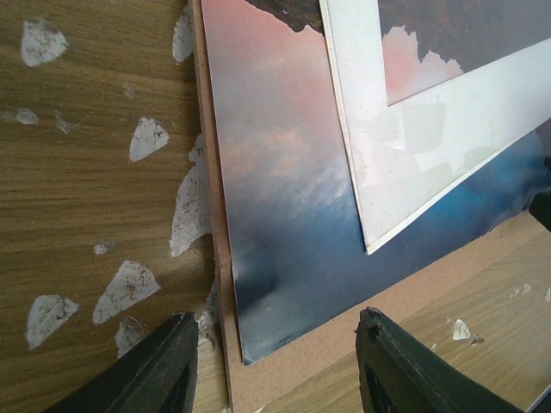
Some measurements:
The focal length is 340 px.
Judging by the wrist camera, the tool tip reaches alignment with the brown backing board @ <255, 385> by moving down.
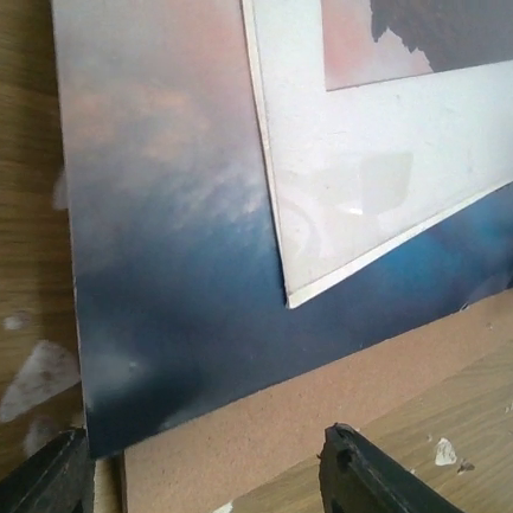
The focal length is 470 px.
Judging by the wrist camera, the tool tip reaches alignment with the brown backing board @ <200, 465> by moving down.
